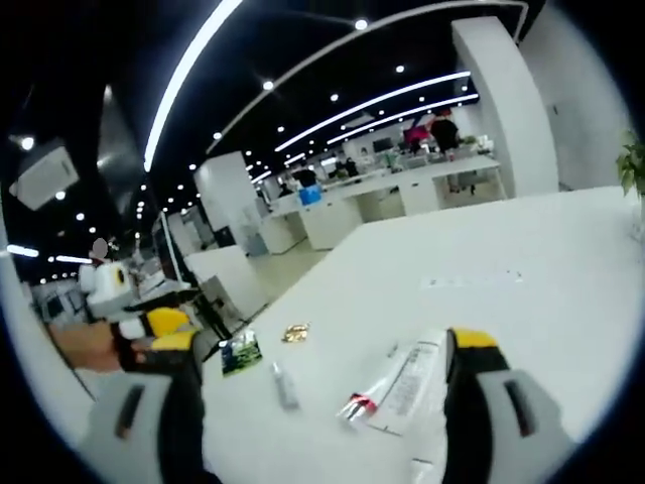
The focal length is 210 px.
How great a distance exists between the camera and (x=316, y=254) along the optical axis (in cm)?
324.4

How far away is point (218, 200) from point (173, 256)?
14.022 feet

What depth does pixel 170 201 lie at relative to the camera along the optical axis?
4412 mm

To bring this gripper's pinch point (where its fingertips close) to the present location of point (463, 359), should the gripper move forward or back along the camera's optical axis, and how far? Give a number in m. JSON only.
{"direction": "back", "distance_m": 0.064}

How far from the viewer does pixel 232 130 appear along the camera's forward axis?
374.2 cm

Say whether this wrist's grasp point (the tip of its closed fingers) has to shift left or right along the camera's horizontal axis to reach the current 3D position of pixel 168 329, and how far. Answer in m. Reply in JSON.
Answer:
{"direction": "left", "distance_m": 0.167}

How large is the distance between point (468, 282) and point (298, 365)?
1.376 feet

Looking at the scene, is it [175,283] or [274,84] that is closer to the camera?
[175,283]

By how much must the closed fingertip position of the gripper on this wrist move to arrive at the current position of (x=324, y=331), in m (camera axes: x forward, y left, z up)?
(0.334, 0.011, -0.160)

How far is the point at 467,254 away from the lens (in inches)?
19.75

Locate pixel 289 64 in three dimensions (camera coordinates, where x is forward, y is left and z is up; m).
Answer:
(2.254, 0.497, 2.551)

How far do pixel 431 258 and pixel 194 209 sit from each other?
5.639 metres

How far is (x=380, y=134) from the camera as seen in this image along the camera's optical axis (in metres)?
5.313

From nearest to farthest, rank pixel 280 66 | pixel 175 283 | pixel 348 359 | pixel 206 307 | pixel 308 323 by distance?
pixel 348 359 < pixel 308 323 < pixel 175 283 < pixel 206 307 < pixel 280 66

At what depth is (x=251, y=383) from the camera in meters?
0.351

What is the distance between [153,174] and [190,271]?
14.767ft

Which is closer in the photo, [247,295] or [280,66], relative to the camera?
[247,295]

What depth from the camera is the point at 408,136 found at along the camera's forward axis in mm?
4244

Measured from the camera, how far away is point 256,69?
218.7cm

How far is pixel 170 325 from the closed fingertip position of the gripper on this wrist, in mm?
172

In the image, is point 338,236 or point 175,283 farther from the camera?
point 338,236

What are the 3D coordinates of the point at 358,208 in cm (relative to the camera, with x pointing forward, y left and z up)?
(298.2, -49.3, 44.4)

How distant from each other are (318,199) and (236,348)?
2.885 metres

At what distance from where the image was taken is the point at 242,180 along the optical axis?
15.212 feet

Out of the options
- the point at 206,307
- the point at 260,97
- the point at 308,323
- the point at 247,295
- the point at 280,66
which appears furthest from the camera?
the point at 260,97

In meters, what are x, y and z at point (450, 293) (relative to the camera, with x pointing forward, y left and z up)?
(0.398, -0.283, -0.122)

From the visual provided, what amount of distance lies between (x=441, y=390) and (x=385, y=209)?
169.98 inches
